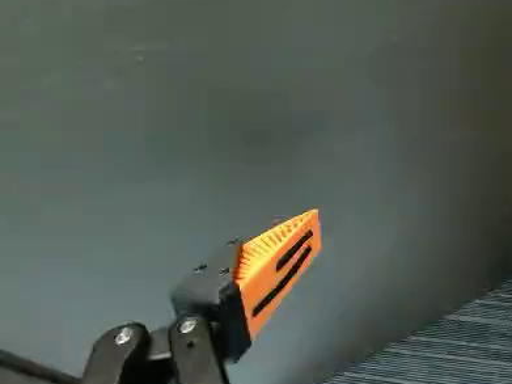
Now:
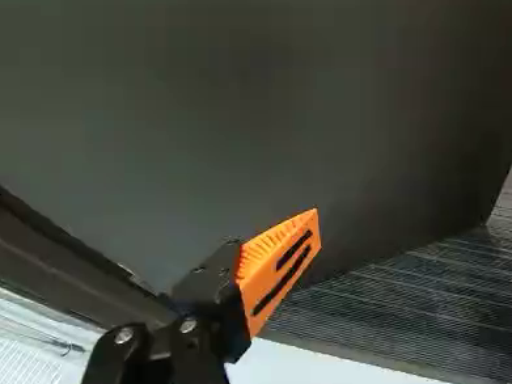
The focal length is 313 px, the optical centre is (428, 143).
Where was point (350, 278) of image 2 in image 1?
[386, 357]
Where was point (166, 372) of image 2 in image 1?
on the gripper
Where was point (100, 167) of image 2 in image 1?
[87, 304]
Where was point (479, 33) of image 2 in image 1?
[500, 83]
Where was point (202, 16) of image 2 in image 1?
[176, 127]
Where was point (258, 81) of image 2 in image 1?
[254, 183]
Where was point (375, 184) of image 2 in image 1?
[402, 258]
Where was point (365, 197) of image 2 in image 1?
[393, 273]
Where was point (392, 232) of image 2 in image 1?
[427, 302]
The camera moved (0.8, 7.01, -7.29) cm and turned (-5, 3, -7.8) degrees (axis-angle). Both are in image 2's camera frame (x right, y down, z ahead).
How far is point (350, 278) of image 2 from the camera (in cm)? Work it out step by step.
Same point in image 1: (386, 357)
Lens distortion: small
Corrected for the turn = (386, 357) rotated by (5, -3, 7.8) degrees = (346, 313)
Parallax in y = 313 - 278 = 35 px
Pixels from centre = 313 - 143 = 170 px
Depth = (focal length × move down - pixels from centre × move ahead) / parallax = (313 × 7.01 - 170 × (-7.29)) / 35 = (2194.13 - (-1239.3)) / 35 = 3433.43 / 35 = 98.1 cm
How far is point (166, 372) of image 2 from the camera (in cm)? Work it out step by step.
Same point in image 1: it moves with the camera, so can't triangulate
Estimated depth ≈ 10.2 cm
